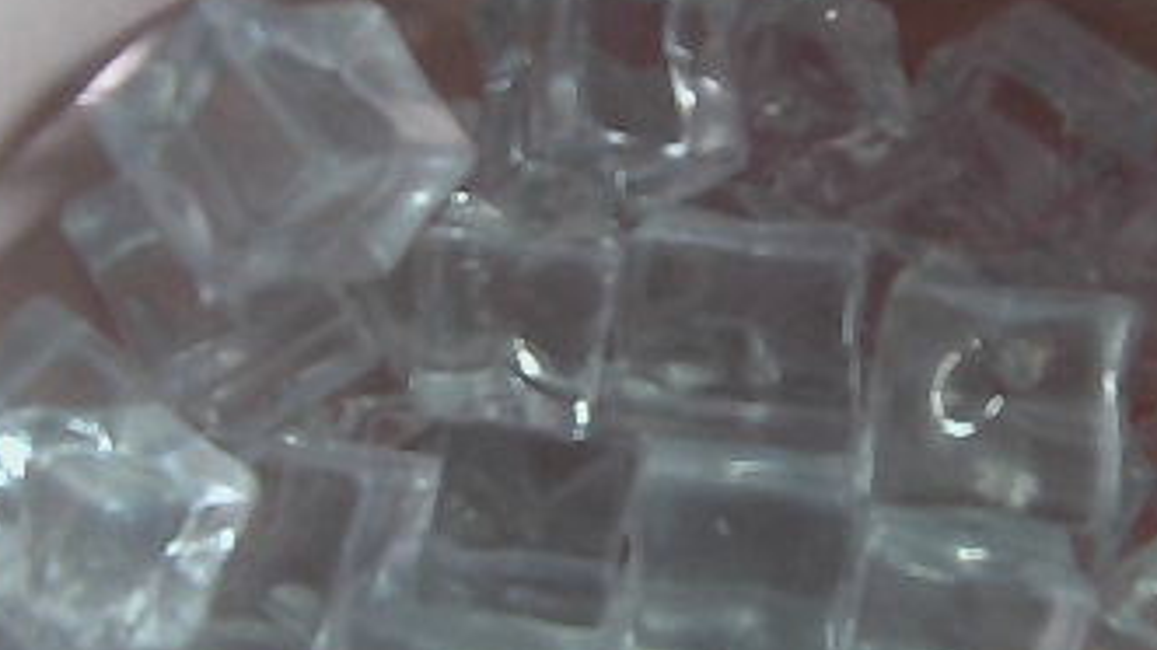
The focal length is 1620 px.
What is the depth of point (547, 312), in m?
0.157
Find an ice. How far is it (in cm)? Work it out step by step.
Location: (284, 138)
Edge pixels: (191, 6), (380, 271)
Size in pixels = sqrt((380 - 191)**2 + (271 - 6)**2) = 325 px
Real size ~ 3.0 cm
Distance = focal length * real size / size in pixels = 1620 * 3.0 / 325 = 15.0 cm
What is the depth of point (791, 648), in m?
0.158
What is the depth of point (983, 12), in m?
0.162
